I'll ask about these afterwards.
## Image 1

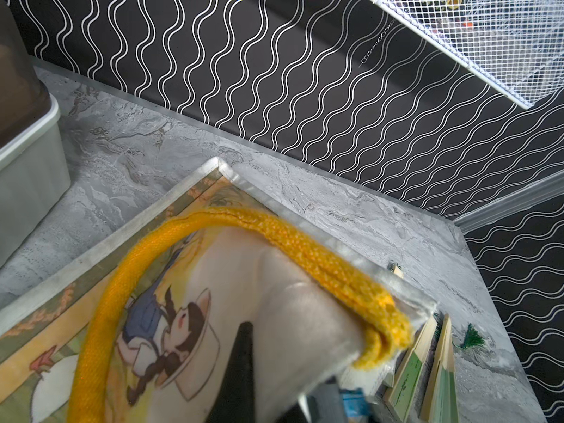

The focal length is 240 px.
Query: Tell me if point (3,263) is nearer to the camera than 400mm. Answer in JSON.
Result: {"estimate": true}
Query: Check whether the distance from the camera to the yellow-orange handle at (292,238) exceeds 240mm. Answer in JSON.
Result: {"estimate": false}
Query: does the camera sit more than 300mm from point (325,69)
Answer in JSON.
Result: {"estimate": true}
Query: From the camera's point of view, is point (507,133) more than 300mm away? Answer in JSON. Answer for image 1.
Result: {"estimate": true}
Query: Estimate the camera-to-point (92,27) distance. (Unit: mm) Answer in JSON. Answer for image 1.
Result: {"estimate_mm": 335}
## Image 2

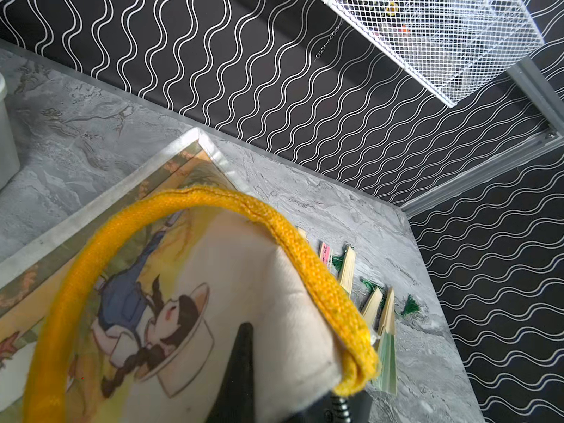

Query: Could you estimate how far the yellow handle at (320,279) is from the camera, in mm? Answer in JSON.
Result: {"estimate_mm": 90}
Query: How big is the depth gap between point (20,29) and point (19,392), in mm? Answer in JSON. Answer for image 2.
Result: {"estimate_mm": 132}
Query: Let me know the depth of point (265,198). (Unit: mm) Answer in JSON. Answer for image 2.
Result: {"estimate_mm": 493}
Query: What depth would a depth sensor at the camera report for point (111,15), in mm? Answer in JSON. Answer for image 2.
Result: {"estimate_mm": 331}
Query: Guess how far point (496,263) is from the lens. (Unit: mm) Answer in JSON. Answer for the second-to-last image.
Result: {"estimate_mm": 720}
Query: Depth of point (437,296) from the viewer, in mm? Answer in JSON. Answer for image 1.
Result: {"estimate_mm": 564}
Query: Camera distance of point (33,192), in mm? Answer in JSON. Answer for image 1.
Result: {"estimate_mm": 217}
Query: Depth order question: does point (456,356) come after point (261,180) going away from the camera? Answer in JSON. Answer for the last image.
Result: {"estimate": true}
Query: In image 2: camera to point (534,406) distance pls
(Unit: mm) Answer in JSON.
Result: {"estimate_mm": 571}
